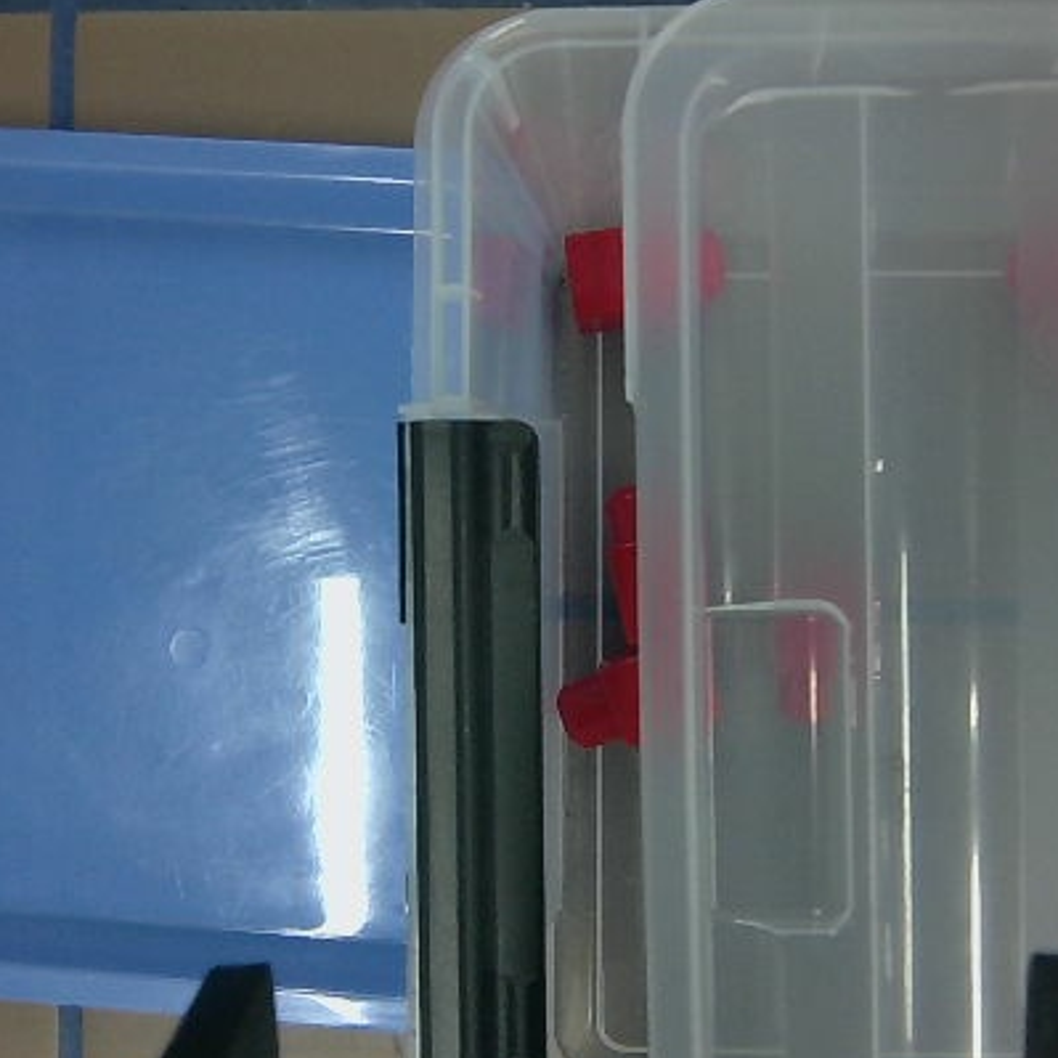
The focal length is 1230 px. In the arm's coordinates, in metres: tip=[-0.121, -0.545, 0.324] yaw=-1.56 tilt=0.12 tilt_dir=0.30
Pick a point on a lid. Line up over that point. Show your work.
Lid: pixel (120, 778)
Where the gripper would land: (617, 703)
Gap right in the picture ≈ -0.200 m
Gap up in the picture ≈ -0.032 m
Picture right, in the arm's axes = (cos(yaw), sin(yaw)) = (cos(-1.56), sin(-1.56)) = (0.011, -1.000)
Picture up, in the arm's axes = (-sin(yaw), cos(yaw)) = (1.000, 0.011)
Move = gap right * picture right + gap up * picture up = -0.200 * (0.011, -1.000) + (-0.032) * (1.000, 0.011) = (-0.034, 0.200) m
Target = tip + move = (-0.121, -0.545) + (-0.034, 0.200) = (-0.155, -0.345) m
Distance to move = sqrt((-0.034)^2 + 0.200^2) = 0.203 m
Already lined up (within 0.02 m)? 0.203 >= 0.02, so no
